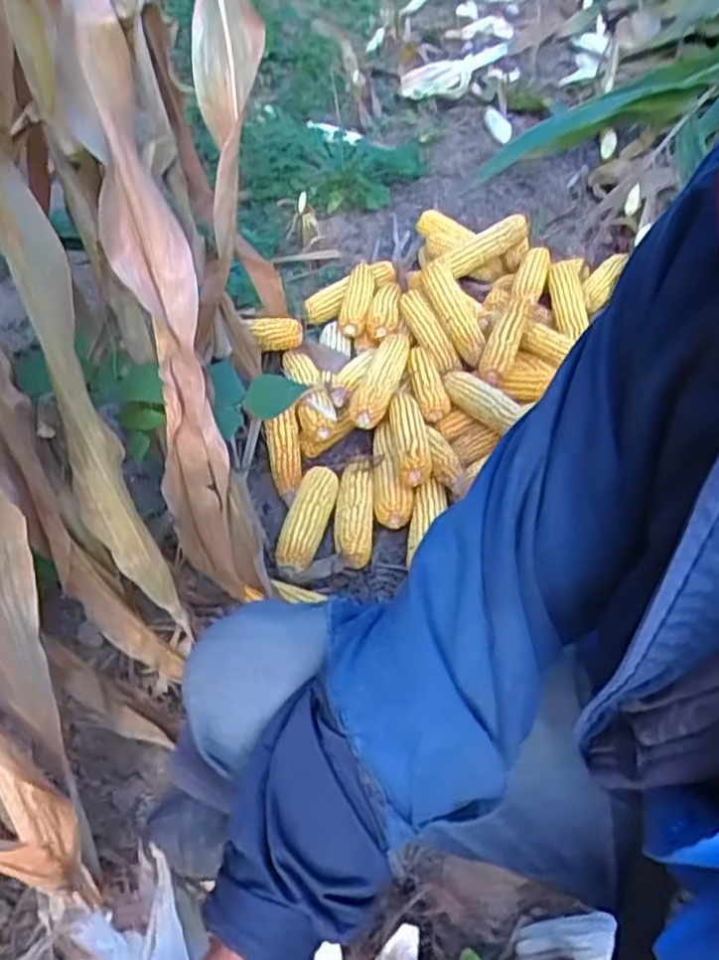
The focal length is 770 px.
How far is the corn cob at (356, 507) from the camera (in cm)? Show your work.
Opposite edges: (358, 459), (357, 569)
Real span ≈ 16.5 cm
Span in pixels = √((358 - 357)² + (569 - 459)²) = 110 px
Distance = focal length · real span / span in pixels = 770 · 16.5 / 110 = 115.5 cm
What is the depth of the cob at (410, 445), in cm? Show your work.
Opposite edges: (401, 389), (416, 487)
Real span ≈ 15.3 cm
Span in pixels = √((416 - 401)² + (487 - 389)²) = 99 px
Distance = focal length · real span / span in pixels = 770 · 15.3 / 99 = 119.0 cm
